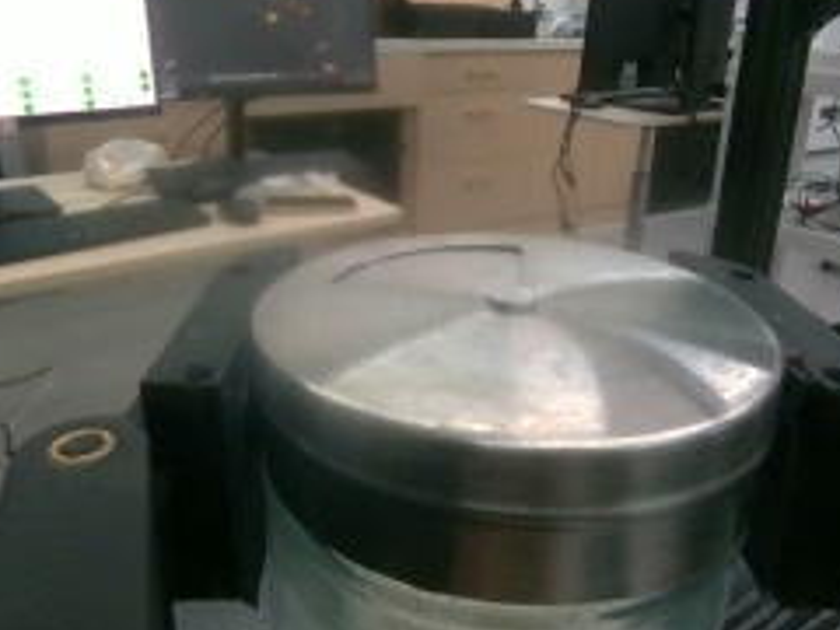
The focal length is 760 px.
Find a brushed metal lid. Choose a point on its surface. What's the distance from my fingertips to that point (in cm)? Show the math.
Where the fingertips would meet: pixel (468, 308), depth ≈ 11.4 cm
Brushed metal lid: pixel (519, 383), depth ≈ 7.2 cm
Ahead = object depth - fingertip depth = 7.2 - 11.4 = -4.2 cm
Right of the fingertips ≈ 0.1 cm
Down from the fingertips ≈ 0.4 cm
Total distance = √(ahead² + right² + down²) = √((-4.2)² + 0.1² + 0.4²) = 4.2 cm
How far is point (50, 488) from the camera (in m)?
0.06
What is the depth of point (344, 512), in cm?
7.0
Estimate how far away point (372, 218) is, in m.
1.32
